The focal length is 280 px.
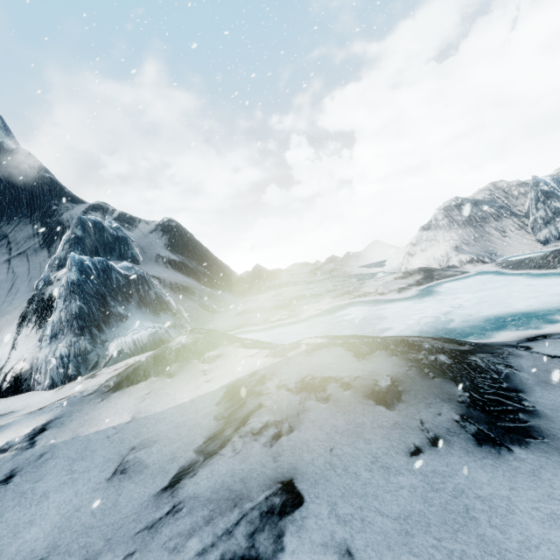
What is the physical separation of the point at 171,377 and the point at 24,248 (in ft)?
91.2

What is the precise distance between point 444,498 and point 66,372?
510 inches

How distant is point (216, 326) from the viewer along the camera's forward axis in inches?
645

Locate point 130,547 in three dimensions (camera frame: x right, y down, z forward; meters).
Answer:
(-1.49, 2.67, 2.79)

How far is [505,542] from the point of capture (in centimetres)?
217

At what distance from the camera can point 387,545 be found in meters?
2.30

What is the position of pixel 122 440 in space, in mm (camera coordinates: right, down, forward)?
(-2945, 3011, 5250)

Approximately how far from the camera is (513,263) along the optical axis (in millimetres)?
14578

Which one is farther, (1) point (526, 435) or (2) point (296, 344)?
(2) point (296, 344)

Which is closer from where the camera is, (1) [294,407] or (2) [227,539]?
(2) [227,539]

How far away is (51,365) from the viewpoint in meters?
11.0

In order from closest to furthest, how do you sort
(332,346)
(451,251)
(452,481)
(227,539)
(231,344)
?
1. (227,539)
2. (452,481)
3. (332,346)
4. (231,344)
5. (451,251)

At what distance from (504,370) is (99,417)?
8.10 m

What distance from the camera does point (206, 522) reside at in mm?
2799

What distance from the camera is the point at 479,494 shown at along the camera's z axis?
8.52 ft

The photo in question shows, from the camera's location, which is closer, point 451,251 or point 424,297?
point 424,297

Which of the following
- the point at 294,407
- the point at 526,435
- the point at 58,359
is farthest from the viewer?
the point at 58,359

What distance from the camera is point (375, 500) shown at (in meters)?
2.72

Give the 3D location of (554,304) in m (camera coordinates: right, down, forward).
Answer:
(8.46, 0.77, 8.63)

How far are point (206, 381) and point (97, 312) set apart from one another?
10007 mm

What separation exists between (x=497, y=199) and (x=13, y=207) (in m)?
47.9

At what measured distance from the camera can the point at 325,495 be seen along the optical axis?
2871 millimetres

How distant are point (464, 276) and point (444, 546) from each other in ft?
52.6
